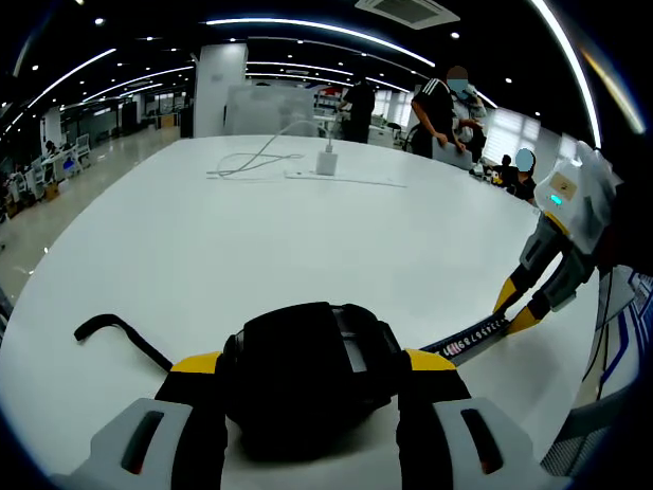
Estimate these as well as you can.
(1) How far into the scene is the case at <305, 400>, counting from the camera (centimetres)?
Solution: 6.2 cm, roughly.
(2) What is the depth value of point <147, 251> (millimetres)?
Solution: It's roughly 206 mm from the lens.
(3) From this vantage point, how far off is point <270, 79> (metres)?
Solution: It's roughly 4.793 m from the lens.
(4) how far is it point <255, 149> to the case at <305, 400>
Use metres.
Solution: I'd say 0.717 m.
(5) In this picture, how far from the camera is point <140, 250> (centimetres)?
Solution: Roughly 20.3 cm.
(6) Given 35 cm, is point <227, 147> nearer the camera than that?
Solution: No
